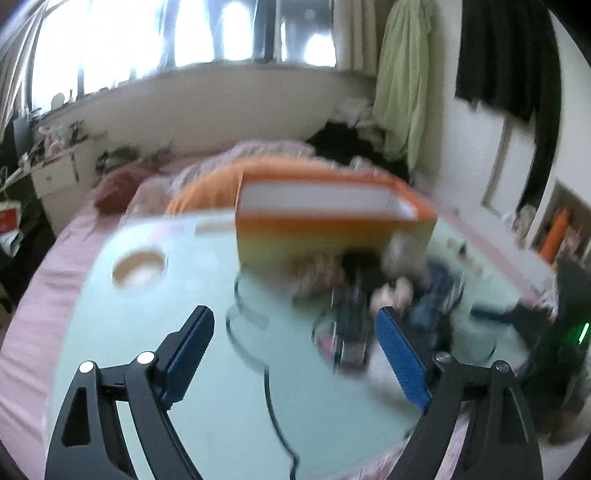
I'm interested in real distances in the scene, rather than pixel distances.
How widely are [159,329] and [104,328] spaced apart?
0.065 meters

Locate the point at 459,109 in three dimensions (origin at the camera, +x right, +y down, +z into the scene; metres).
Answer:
(0.796, -0.644, 0.791)

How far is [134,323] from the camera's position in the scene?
168mm

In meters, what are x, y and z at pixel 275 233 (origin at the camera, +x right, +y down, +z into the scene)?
(-0.018, -0.006, 0.217)

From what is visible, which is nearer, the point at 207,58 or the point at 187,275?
the point at 187,275

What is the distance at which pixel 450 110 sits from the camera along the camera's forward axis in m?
0.844

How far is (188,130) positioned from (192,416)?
149.4cm

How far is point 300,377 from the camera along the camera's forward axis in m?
0.150

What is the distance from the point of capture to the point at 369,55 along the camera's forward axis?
3.461 feet

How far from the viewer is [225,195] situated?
375 millimetres

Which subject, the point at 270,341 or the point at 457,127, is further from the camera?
the point at 457,127

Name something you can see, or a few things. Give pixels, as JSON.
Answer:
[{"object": "black cable", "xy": [267, 386]}]

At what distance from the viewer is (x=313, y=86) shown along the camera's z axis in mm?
1265

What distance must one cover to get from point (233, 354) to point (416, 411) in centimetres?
15.0

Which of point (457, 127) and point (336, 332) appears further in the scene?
point (457, 127)

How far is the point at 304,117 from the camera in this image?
54.20 inches

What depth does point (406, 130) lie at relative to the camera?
1.059m

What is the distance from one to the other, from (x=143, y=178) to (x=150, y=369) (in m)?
0.998
